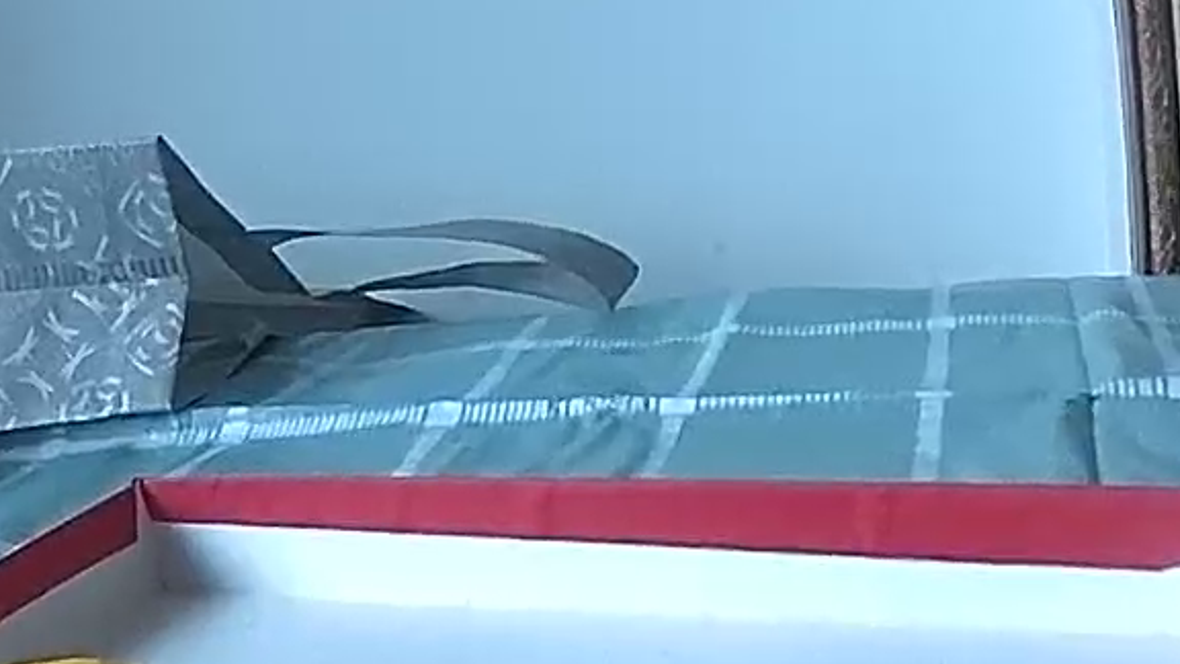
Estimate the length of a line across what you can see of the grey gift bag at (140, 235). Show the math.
Real size ≈ 11.1 cm
Opposite edges: (130, 142), (160, 409)
Apparent size = sqrt((160 - 130)^2 + (409 - 142)^2) = 269 px
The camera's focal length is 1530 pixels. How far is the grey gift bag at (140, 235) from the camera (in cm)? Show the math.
Distance from the camera = focal length * real size / apparent size = 1530 * 11.1 / 269 = 63.1 cm
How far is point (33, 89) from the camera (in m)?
0.91
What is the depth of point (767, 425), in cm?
51.8
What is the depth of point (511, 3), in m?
0.82
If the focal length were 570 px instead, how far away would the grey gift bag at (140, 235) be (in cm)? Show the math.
Distance from the camera = focal length * real size / apparent size = 570 * 11.1 / 269 = 23.5 cm
